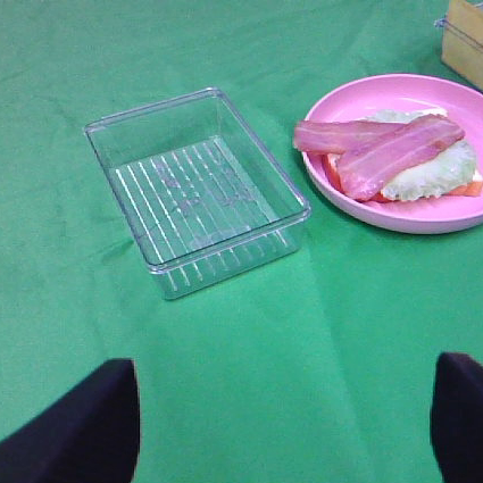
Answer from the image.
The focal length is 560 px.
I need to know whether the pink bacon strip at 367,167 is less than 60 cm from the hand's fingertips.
yes
